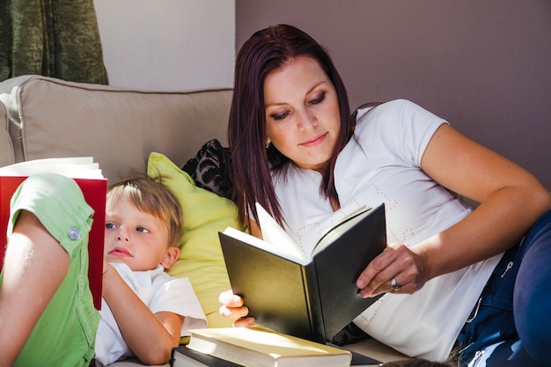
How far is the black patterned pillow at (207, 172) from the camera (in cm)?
201.2
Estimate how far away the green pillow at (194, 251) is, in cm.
194.1
